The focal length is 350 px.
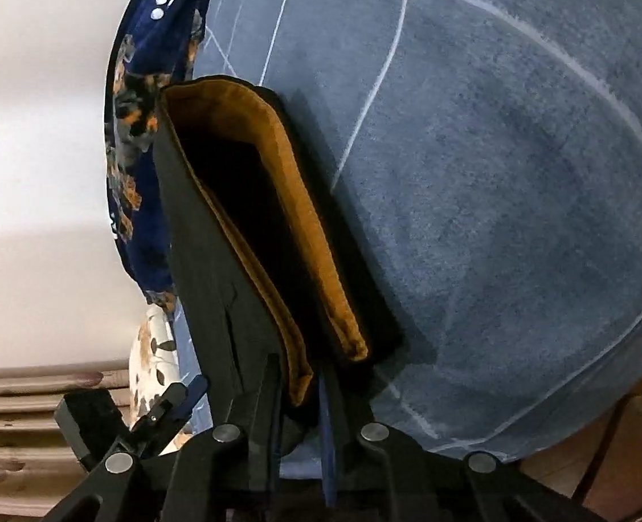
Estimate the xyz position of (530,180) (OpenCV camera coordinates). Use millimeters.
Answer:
(50, -19, 71)

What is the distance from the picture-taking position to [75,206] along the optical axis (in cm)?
71.5

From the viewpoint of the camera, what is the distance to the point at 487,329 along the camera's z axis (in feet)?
0.292

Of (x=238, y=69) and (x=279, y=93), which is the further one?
(x=238, y=69)

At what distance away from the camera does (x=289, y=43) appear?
7.08 inches

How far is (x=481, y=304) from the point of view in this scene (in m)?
0.089

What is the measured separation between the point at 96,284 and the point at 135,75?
72.9 centimetres

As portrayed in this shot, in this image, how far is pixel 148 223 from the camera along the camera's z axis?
2.031 ft

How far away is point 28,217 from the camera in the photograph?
26.11 inches

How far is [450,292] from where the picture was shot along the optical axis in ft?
0.318

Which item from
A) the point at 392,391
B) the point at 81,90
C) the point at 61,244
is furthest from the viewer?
the point at 61,244

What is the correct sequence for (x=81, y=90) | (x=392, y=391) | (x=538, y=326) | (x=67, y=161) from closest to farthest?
(x=538, y=326) < (x=392, y=391) < (x=81, y=90) < (x=67, y=161)

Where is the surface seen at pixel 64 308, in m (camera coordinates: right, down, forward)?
(-0.848, 0.148, 0.929)

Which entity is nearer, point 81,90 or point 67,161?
point 81,90

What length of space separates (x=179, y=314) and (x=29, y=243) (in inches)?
19.48

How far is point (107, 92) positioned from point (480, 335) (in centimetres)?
72.1

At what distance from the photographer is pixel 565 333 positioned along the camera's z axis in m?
0.072

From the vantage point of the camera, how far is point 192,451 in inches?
2.68

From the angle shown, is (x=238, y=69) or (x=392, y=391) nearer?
(x=392, y=391)

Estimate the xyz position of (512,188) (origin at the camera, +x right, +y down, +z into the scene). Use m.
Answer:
(0.047, -0.018, 0.076)

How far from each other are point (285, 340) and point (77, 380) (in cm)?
145.2

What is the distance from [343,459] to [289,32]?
0.215 m

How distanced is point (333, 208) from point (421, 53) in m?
0.076
